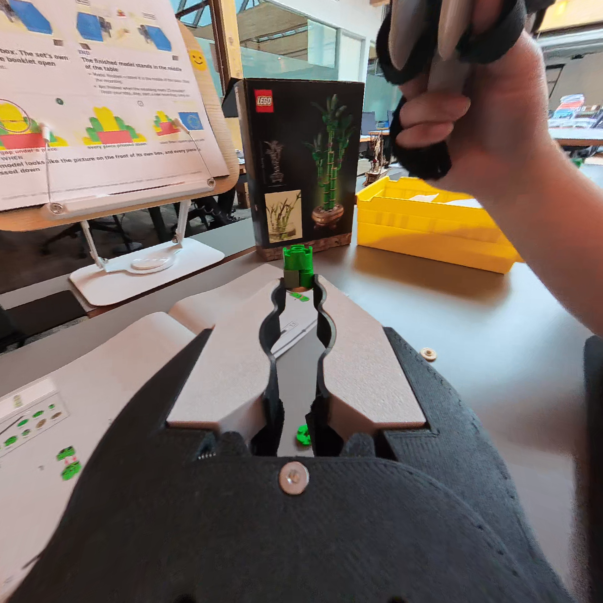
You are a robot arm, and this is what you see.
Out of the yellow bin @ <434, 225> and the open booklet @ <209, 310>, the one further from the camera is the yellow bin.
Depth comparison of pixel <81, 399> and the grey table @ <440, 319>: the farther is the grey table @ <440, 319>.
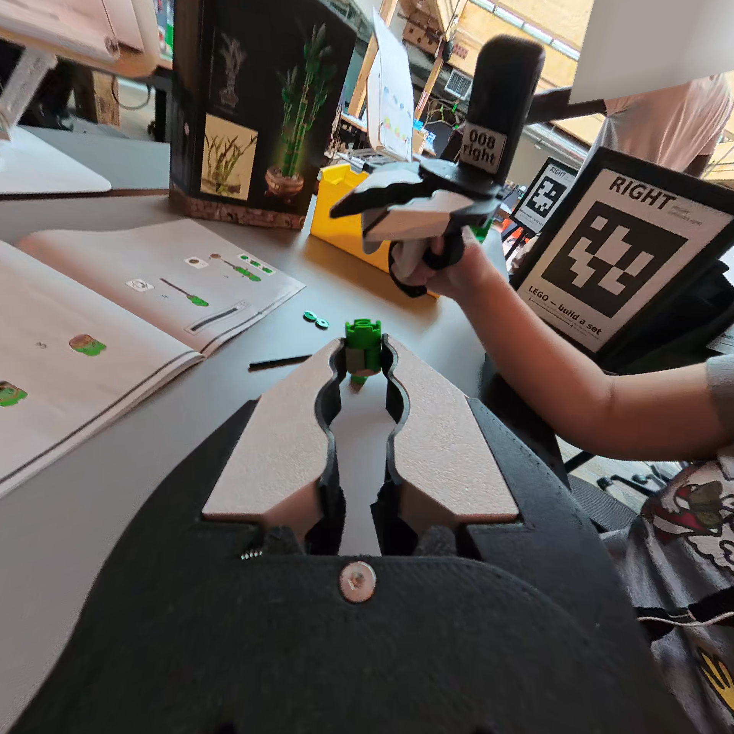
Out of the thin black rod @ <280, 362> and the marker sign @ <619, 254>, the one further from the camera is the marker sign.
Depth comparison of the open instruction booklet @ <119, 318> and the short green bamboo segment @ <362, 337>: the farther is the open instruction booklet.
